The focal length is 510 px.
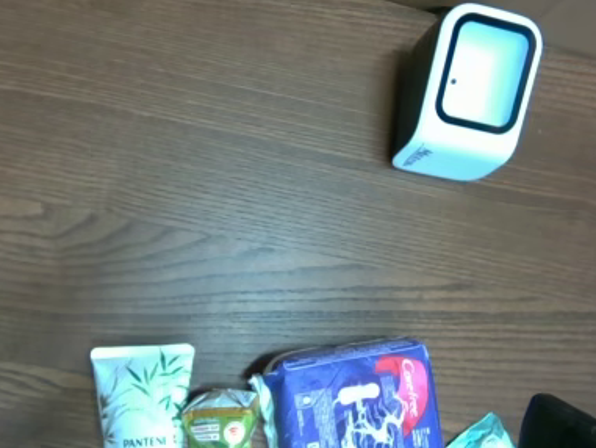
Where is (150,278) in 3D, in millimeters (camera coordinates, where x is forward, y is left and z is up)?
(394, 118, -43)

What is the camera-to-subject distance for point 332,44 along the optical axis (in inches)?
18.88

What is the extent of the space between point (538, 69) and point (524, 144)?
0.276 ft

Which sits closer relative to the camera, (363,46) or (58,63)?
(58,63)

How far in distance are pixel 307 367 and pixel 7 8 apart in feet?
1.227

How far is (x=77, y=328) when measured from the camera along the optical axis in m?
0.371

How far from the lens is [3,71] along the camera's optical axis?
1.277 ft

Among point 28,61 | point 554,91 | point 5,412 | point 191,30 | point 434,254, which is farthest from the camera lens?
point 554,91

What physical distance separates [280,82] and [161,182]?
141 mm

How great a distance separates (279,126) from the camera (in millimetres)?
450

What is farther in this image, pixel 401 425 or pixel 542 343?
pixel 542 343

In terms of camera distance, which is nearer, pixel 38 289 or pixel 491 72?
pixel 38 289

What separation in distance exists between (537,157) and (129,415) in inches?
17.38

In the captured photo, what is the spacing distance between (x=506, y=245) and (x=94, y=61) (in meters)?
0.402

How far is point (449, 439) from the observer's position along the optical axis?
17.50 inches

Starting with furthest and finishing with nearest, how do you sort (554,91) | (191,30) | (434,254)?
(554,91) → (434,254) → (191,30)

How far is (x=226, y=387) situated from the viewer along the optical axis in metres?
0.397

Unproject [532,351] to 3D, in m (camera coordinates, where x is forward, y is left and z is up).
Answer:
(0.483, -0.212, -0.117)

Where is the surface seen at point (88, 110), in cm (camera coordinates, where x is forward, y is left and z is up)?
(40.4, 17.2, 9.3)

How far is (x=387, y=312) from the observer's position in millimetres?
448

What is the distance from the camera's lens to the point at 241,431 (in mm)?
339

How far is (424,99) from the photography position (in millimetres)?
421

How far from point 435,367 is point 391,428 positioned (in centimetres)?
9.9
